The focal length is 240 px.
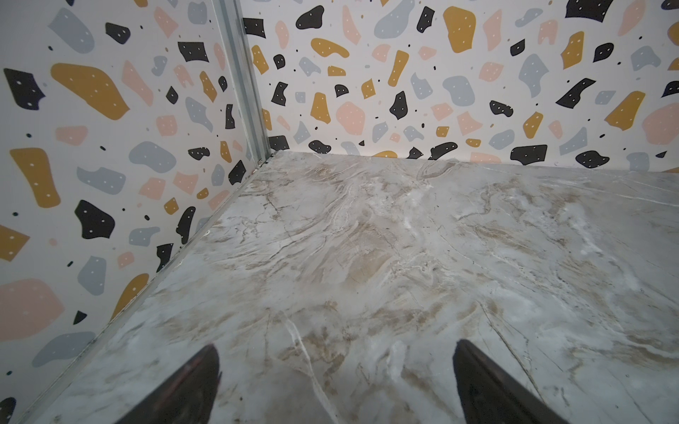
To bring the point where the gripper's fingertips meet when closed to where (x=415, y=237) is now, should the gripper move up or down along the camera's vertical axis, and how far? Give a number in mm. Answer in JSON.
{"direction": "up", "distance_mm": 30}

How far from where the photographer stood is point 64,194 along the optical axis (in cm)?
22.6

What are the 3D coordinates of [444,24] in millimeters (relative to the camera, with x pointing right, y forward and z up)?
(164, 358, 276)

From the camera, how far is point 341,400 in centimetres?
17.0

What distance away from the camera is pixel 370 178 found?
39.8cm

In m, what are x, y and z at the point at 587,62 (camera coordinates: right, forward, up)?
(0.372, 0.350, 0.218)

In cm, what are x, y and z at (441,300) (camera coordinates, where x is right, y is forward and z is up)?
(10.0, 22.5, -7.2)

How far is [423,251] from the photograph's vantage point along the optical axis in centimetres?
27.1

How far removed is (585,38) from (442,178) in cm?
25.9

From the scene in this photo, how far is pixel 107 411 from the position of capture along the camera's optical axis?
0.561 feet

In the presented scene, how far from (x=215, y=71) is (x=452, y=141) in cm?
43.2

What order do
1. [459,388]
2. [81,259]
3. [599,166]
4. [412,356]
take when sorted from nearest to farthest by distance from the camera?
[459,388] < [412,356] < [81,259] < [599,166]

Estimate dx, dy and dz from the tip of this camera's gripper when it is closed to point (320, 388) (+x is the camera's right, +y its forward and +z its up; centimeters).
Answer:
(-1.1, 8.1, -6.7)

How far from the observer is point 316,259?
0.27 meters

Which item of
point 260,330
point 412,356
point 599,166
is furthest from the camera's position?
point 599,166

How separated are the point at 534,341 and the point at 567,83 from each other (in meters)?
0.39

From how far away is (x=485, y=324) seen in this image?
206 mm

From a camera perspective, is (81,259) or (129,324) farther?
(81,259)

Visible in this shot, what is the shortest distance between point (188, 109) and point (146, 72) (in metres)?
0.07

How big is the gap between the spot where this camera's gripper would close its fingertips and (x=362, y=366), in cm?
10.9

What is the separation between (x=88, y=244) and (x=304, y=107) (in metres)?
0.37

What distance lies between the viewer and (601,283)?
23.1 cm

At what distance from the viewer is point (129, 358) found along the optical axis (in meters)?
0.20

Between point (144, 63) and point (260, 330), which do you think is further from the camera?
point (144, 63)

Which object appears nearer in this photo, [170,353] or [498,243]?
[170,353]

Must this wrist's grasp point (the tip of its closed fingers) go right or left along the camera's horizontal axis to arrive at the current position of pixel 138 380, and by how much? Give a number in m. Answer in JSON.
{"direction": "left", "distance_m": 0.155}

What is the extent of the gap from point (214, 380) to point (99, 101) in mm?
307
